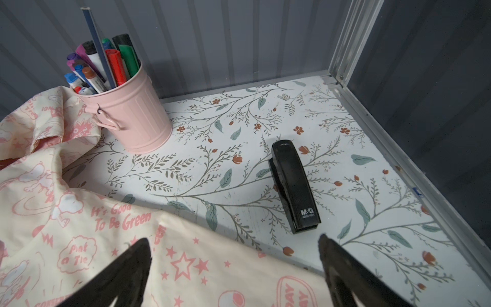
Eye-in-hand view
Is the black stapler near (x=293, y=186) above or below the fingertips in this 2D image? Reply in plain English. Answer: In the 2D image, the black stapler near (x=293, y=186) is above the fingertips.
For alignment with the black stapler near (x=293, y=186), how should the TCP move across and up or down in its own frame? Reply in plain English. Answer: To line the gripper up with the black stapler near (x=293, y=186) in its own frame, it should move 6.2 centimetres right and 3.6 centimetres down.
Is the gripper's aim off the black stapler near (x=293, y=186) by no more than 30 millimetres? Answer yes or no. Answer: no
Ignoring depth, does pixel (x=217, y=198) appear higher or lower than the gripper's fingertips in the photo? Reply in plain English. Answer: Pixel (x=217, y=198) is higher in the photo.
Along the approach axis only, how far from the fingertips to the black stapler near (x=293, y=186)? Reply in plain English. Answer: The approach depth from the fingertips to the black stapler near (x=293, y=186) is about 10.2 centimetres.
